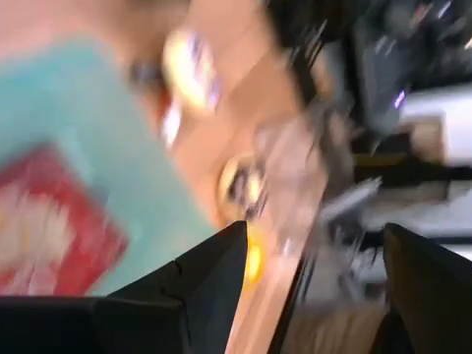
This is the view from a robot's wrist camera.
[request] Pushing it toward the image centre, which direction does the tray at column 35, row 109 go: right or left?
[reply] right
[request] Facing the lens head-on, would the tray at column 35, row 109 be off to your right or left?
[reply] right
